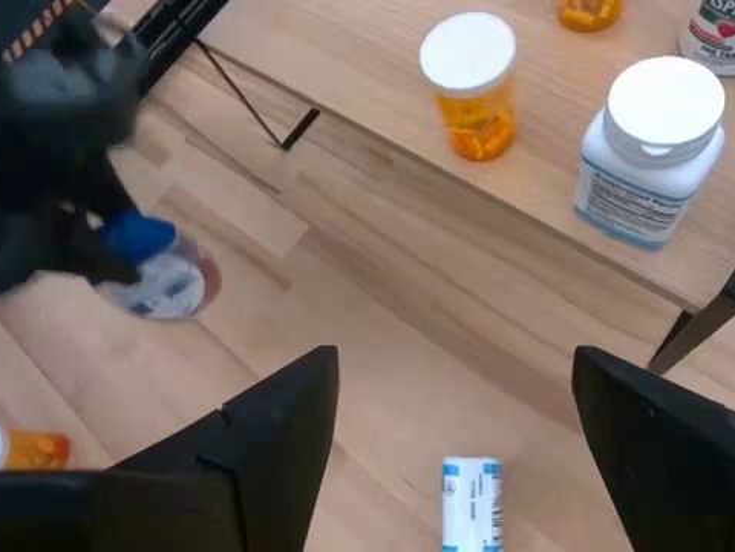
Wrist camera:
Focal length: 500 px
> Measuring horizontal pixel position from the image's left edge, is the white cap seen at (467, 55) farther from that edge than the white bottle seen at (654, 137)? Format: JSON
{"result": "no"}
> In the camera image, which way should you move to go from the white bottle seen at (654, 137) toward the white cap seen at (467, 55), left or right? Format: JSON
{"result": "left"}
